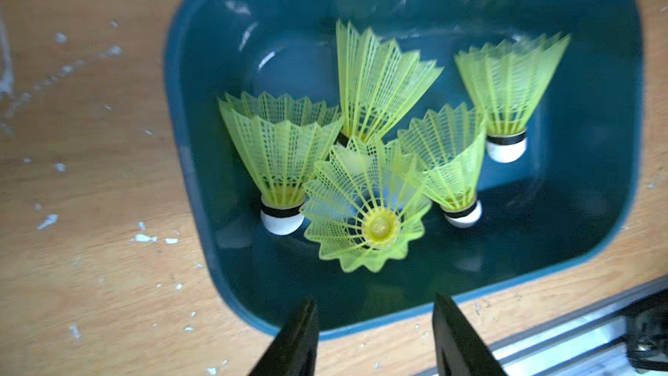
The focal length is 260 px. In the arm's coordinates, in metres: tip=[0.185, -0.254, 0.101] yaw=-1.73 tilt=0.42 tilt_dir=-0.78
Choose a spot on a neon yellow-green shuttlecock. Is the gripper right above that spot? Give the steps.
Neon yellow-green shuttlecock: pixel (386, 79)
Where the gripper would land: (343, 240)
Gap right in the picture ~ 0.026 m
Gap up in the picture ~ 0.088 m
Picture right, in the arm's axes = (cos(yaw), sin(yaw)) = (cos(-1.73), sin(-1.73)) = (-0.159, -0.987)
Picture up, in the arm's axes = (-sin(yaw), cos(yaw)) = (0.987, -0.159)
Move = gap right * picture right + gap up * picture up = 0.026 * (-0.159, -0.987) + 0.088 * (0.987, -0.159) = (0.083, -0.040) m
Target = tip + move = (0.185, -0.254) + (0.083, -0.040) = (0.268, -0.294) m
Distance to move = sqrt(0.083**2 + (-0.040)**2) = 0.092 m
Lined up (within 0.02 m)? 0.092 >= 0.02, so no
